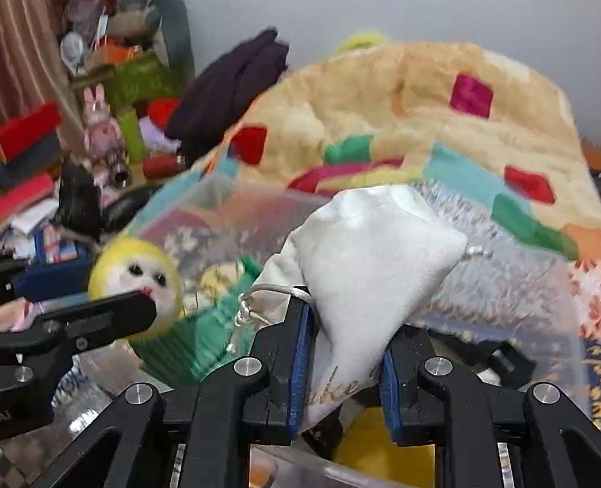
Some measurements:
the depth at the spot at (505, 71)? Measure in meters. 0.591
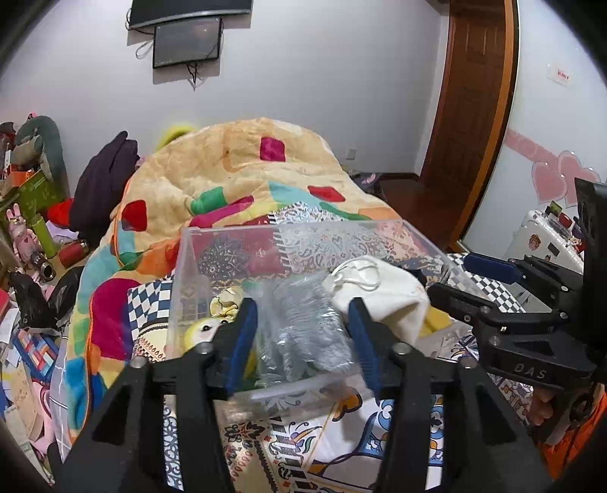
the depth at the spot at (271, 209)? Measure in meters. 0.372
